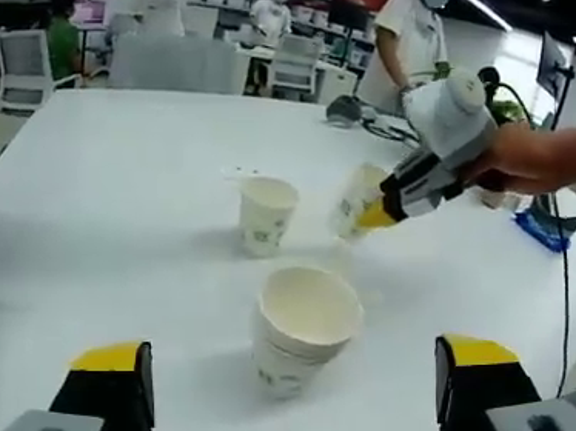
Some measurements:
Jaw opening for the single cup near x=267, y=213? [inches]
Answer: 2.6 inches.
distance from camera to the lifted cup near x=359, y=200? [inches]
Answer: 14.7 inches.
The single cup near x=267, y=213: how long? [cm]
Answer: 10.1 centimeters.
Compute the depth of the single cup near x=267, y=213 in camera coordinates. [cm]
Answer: 38.2 centimeters.
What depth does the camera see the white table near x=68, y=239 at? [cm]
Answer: 34.9 centimeters.
